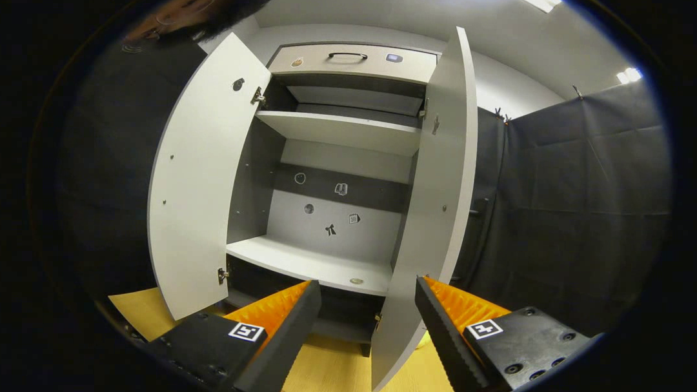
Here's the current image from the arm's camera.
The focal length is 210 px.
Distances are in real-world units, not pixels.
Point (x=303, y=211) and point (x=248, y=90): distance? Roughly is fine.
51cm
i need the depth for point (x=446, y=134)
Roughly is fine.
26cm
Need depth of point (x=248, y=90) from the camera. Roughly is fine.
42cm
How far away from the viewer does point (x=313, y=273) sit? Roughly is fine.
50cm
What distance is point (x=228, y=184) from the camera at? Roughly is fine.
47cm
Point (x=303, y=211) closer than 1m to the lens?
yes
